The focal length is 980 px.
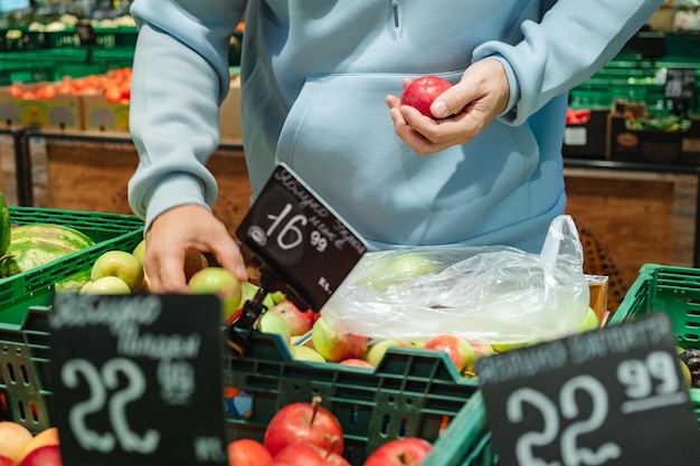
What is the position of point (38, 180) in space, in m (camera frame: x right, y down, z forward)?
(-1.41, -0.24, 4.42)

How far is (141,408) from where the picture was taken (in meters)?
0.91

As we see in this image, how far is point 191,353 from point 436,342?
533 mm

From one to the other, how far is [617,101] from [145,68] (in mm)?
3000

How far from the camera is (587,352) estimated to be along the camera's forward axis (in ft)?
2.93

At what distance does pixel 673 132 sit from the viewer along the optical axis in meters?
3.68

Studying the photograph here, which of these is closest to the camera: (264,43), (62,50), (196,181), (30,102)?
(196,181)

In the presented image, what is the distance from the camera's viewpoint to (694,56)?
18.6ft

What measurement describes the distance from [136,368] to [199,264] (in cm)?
49

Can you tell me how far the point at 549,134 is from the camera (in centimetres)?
180

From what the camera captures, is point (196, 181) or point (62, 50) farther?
point (62, 50)

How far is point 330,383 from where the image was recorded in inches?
47.1

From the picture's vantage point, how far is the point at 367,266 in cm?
161

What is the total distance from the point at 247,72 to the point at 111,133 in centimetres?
263

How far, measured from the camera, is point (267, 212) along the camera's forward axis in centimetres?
121

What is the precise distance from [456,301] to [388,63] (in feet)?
1.43

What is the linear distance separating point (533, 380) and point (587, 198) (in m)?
2.98

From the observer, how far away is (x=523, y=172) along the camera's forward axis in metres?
1.74

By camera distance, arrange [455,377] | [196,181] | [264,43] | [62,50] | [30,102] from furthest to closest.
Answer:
[62,50]
[30,102]
[264,43]
[196,181]
[455,377]

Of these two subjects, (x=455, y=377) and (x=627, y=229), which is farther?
(x=627, y=229)

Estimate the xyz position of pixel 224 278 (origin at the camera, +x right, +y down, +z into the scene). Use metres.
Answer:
(-0.17, 0.06, 1.29)

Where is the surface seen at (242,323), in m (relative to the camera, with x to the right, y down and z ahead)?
(-0.14, 0.11, 1.24)

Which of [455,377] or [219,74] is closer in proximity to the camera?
[455,377]
